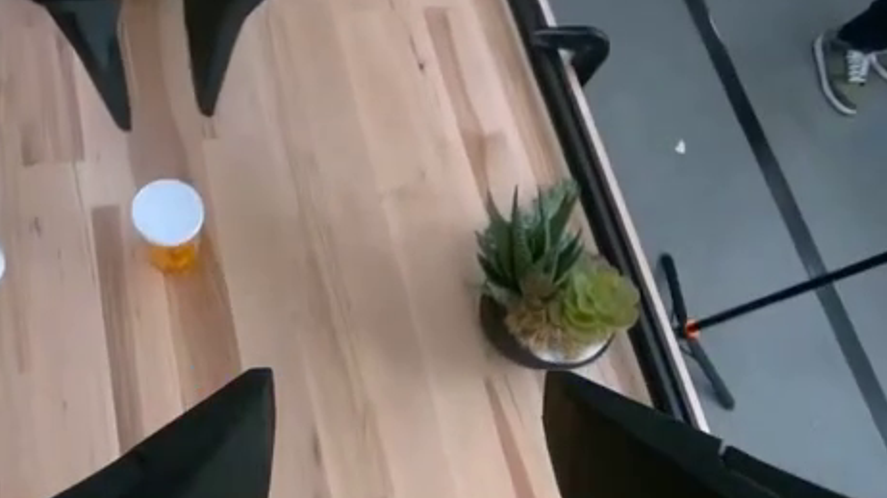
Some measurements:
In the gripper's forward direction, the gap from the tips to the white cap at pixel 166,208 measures 29.9cm.
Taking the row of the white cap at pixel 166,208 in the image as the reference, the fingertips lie below it.
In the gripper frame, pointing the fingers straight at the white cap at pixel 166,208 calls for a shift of 13.5cm to the left and 4.0cm down.
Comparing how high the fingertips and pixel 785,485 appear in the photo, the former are higher.
